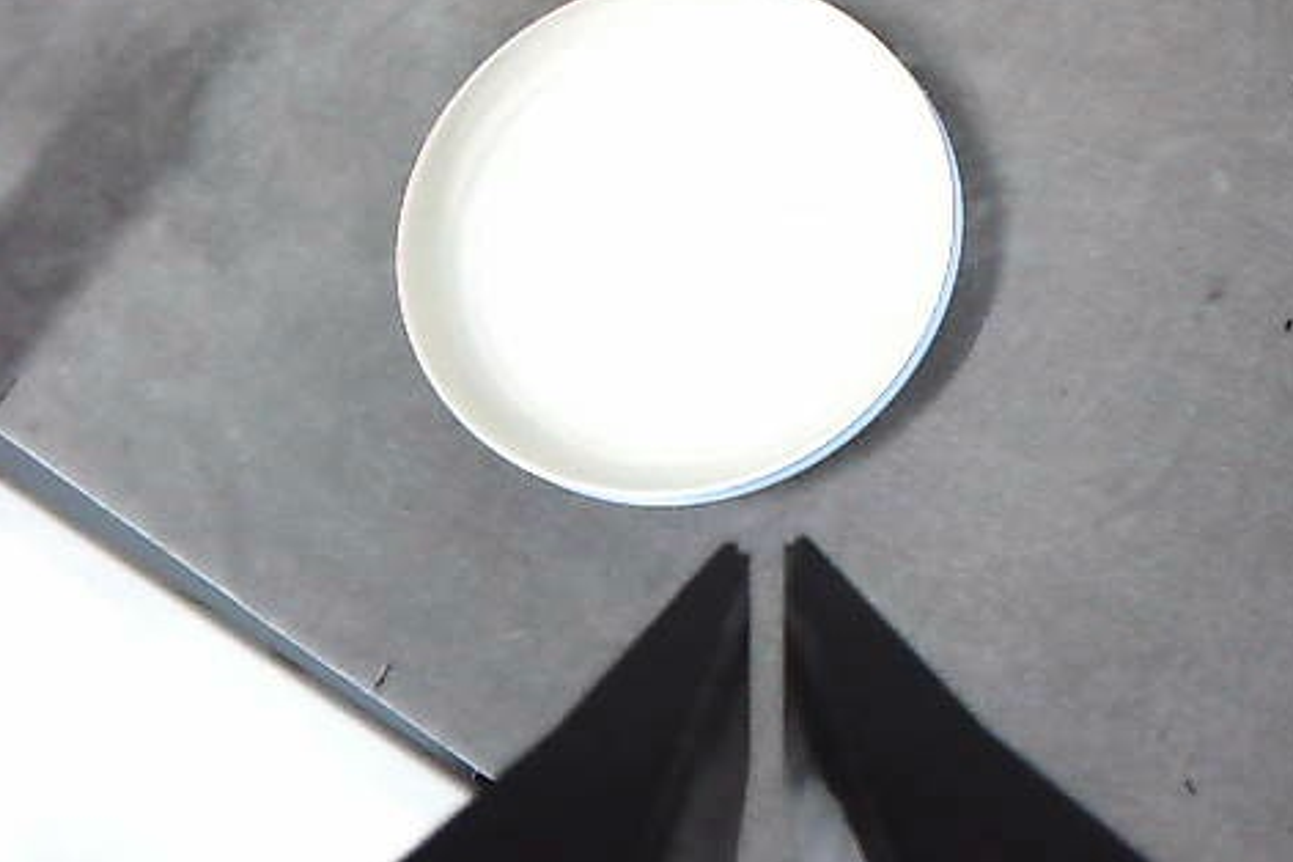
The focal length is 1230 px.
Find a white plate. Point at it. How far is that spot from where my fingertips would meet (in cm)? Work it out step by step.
Where the fingertips would meet: at (770, 584), depth ≈ 12.3 cm
White plate: at (679, 229), depth ≈ 46.8 cm
Forward = object depth − fingertip depth = 46.8 − 12.3 = 34.5 cm
Right of the fingertips ≈ -3.2 cm
Down from the fingertips ≈ -5.2 cm
Total distance = √(forward² + right² + down²) = √(34.5² + (-3.2)² + (-5.2)²) = 35.0 cm
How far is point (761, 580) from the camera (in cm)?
41.9
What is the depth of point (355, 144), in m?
0.531
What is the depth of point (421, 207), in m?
0.476
